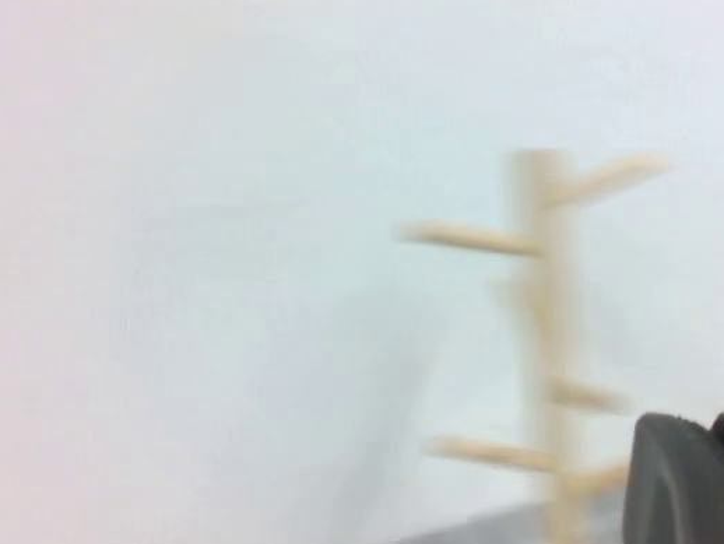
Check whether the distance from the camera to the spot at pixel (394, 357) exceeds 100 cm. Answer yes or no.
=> no
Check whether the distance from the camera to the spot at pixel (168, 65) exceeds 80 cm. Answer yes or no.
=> no
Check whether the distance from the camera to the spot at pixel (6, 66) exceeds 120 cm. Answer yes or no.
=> no
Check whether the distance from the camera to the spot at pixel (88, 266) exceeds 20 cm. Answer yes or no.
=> yes
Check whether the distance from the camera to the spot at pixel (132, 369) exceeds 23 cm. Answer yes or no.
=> yes
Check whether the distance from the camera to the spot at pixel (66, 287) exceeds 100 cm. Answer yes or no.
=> no
